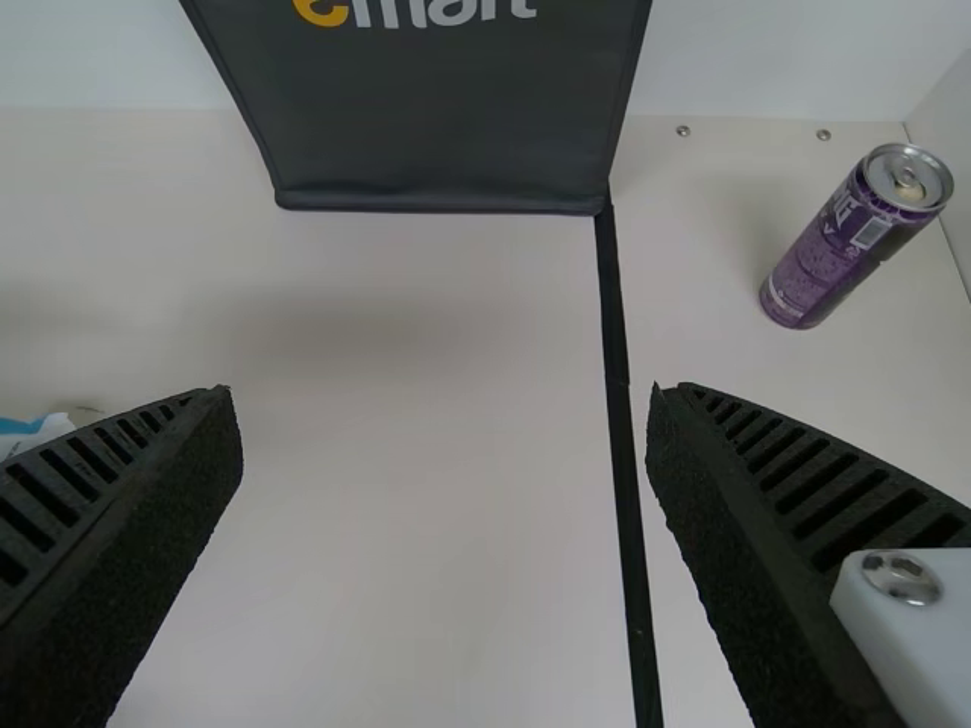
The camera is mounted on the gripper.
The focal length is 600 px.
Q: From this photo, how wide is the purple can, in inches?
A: Looks like 2.1 in.
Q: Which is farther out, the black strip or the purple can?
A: The black strip sits farther back.
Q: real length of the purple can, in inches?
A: 6.3 in, roughly.
